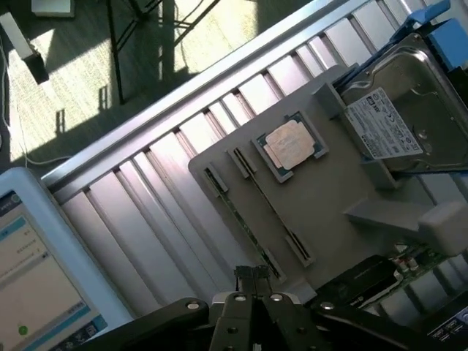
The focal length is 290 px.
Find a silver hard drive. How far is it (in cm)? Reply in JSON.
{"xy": [394, 109], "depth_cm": 22.3}
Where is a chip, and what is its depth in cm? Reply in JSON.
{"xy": [290, 145], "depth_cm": 30.3}
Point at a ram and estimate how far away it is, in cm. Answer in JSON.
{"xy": [244, 219], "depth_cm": 31.5}
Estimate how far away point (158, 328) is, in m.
0.084
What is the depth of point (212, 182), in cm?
29.8
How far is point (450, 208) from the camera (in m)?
0.185
